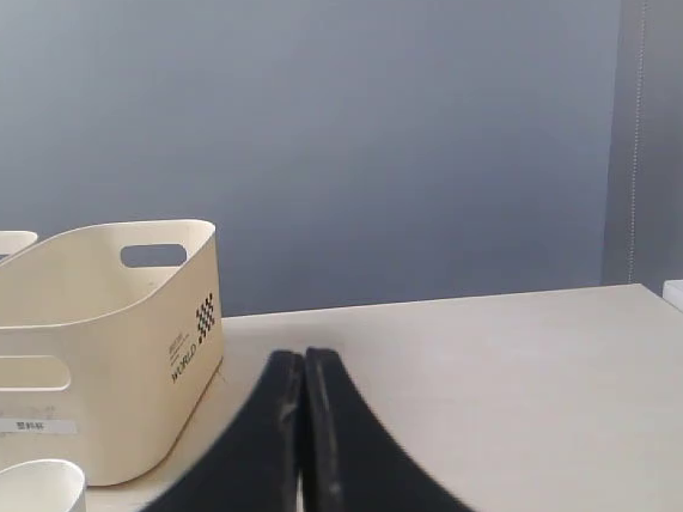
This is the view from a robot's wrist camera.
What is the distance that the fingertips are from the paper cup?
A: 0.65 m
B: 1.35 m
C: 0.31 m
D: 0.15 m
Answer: C
